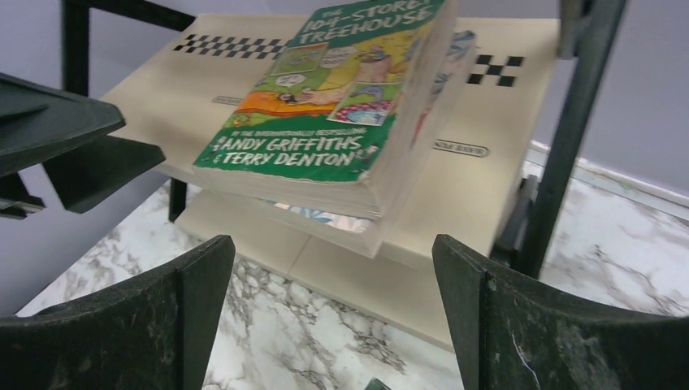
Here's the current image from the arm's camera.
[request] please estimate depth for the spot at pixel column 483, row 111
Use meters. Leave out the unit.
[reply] 0.259
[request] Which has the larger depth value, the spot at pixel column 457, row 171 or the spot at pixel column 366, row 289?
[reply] spot at pixel column 366, row 289
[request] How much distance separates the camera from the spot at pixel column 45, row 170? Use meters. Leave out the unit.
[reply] 0.247
